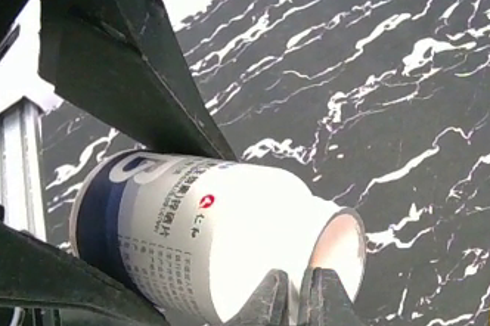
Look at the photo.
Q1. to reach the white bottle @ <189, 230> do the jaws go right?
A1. No

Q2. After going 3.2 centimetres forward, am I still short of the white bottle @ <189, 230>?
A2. No

